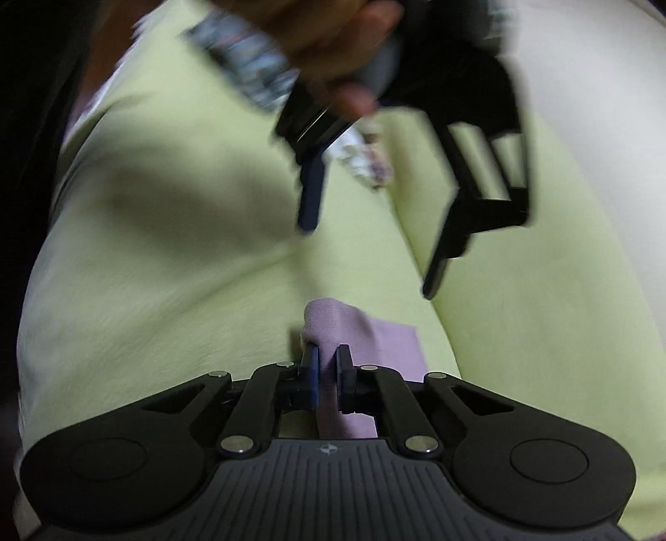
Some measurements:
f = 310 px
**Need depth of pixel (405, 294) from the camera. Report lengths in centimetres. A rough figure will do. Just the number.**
45

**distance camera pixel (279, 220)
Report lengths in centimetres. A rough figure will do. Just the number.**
24

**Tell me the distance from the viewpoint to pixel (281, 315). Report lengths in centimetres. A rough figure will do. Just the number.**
19

